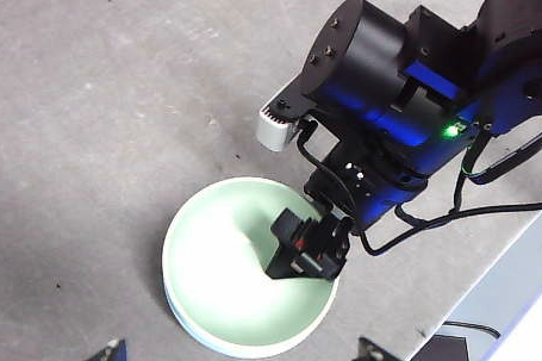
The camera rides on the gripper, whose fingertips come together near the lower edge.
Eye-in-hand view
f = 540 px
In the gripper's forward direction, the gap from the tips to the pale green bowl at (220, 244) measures 322 mm.
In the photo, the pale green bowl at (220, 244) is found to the left of the gripper.
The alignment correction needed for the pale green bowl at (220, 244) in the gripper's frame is 17 mm to the left and 88 mm down.
